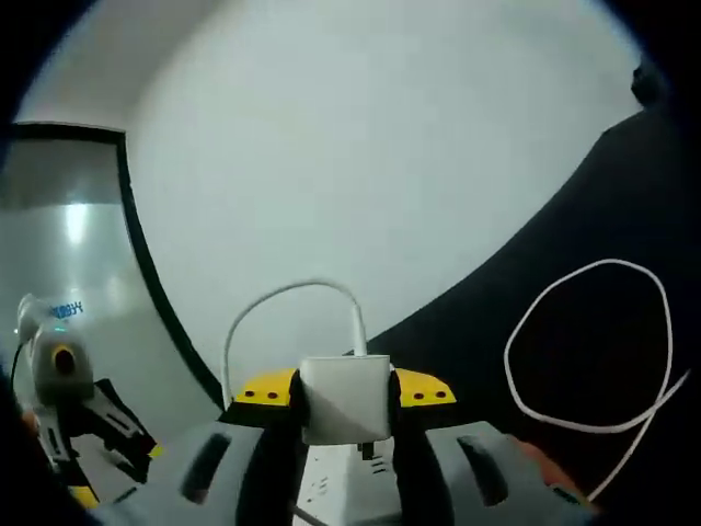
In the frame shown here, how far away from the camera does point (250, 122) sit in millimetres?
473

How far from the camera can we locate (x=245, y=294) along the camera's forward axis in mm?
528

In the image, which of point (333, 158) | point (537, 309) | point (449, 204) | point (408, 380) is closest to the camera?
point (408, 380)

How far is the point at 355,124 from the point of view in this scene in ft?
1.351

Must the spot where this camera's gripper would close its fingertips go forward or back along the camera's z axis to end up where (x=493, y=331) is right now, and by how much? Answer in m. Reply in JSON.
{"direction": "forward", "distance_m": 0.060}

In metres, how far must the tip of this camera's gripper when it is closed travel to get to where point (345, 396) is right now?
0.040

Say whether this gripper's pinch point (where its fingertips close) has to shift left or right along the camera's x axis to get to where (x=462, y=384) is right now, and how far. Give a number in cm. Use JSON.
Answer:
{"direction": "right", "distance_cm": 8.2}

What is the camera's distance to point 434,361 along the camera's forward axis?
22.4 cm

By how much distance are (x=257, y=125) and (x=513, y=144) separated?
58.1 centimetres

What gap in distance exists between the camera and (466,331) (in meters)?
0.230

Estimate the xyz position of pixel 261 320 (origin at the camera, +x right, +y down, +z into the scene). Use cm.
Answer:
(-21.7, 14.2, 52.7)

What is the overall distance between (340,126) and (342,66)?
0.180 m

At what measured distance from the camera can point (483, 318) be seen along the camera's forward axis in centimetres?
22.5

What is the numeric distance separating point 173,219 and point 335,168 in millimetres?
566

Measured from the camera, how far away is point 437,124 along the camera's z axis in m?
0.371

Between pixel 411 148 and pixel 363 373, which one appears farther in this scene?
pixel 411 148

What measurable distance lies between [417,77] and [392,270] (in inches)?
16.62

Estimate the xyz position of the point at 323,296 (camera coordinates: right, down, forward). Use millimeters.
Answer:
(-54, 70, 476)

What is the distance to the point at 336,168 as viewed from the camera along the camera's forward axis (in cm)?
43.4

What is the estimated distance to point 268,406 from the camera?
0.224 ft

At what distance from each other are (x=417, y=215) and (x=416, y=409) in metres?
0.381

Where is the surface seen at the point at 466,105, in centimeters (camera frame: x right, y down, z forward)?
(23.7, -32.0, 34.7)

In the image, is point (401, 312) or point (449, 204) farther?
point (401, 312)

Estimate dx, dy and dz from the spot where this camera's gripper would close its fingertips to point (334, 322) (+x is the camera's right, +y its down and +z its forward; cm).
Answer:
(-4.3, 7.2, 34.9)

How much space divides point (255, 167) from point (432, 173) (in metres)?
0.390

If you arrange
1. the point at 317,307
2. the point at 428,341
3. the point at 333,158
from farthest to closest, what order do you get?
the point at 317,307 > the point at 333,158 > the point at 428,341

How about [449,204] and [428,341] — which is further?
[449,204]
